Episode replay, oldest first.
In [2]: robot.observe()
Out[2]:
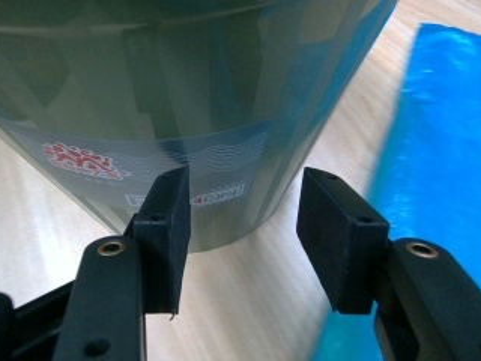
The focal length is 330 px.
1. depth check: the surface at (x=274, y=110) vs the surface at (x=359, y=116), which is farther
The more distant is the surface at (x=359, y=116).
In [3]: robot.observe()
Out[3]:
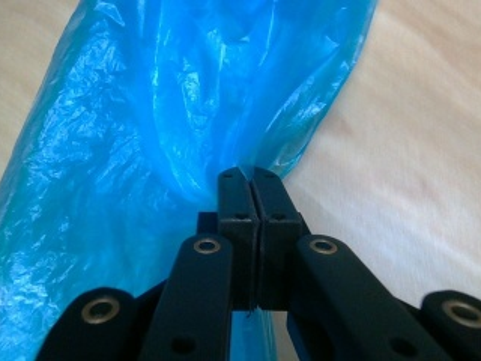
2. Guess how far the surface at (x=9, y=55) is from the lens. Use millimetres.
125mm, roughly.
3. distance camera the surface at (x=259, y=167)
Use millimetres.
Roughly 100mm from the viewpoint.
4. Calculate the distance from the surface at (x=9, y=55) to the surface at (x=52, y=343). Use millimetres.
Somewhere around 127mm.
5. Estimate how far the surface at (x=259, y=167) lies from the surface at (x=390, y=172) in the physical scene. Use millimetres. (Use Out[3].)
Roughly 52mm in a straight line.
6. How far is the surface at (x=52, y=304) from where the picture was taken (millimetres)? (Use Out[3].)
Looks like 84mm.
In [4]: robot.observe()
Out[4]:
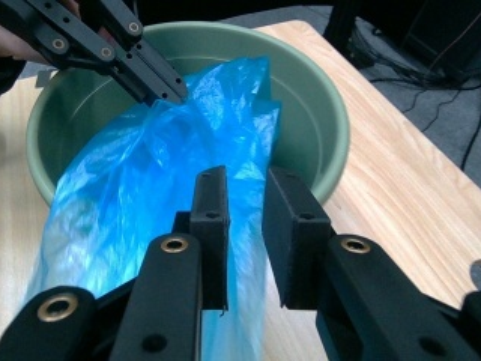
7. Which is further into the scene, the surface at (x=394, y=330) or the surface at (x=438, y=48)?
Farther: the surface at (x=438, y=48)
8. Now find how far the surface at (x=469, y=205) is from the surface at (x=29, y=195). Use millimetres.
The distance is about 563mm.
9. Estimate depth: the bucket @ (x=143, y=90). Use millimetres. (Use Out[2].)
Estimated at 79mm.
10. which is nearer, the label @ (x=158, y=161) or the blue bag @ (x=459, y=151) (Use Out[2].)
That's the label.
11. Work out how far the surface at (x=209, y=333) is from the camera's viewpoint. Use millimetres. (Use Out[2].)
Somewhere near 183mm.
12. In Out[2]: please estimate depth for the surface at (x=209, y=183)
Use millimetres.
About 126mm from the camera.
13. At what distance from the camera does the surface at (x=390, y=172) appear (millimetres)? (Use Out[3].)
Somewhere near 121mm.
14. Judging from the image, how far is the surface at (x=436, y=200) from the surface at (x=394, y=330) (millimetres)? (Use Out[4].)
Around 450mm, point to point.
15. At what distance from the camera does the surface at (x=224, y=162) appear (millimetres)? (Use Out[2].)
Roughly 113mm from the viewpoint.
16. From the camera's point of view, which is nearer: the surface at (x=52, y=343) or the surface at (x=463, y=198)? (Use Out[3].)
The surface at (x=52, y=343), by the look of it.
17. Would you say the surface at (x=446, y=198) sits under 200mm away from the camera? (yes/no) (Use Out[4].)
No.
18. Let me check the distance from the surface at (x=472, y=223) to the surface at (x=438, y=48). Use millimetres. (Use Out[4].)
It comes to 1307mm.
